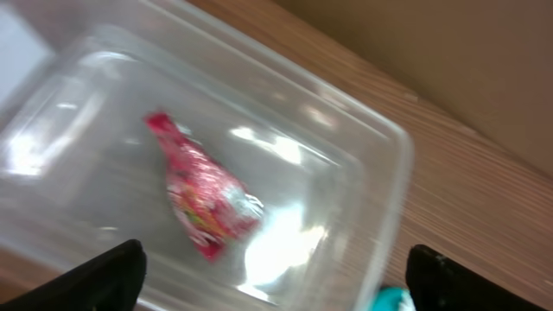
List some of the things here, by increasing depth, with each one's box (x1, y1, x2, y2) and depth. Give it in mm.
- clear plastic container: [0, 0, 412, 311]; 251 mm
- red candy wrapper: [145, 112, 263, 259]; 252 mm
- brown cardboard box: [275, 0, 553, 175]; 289 mm

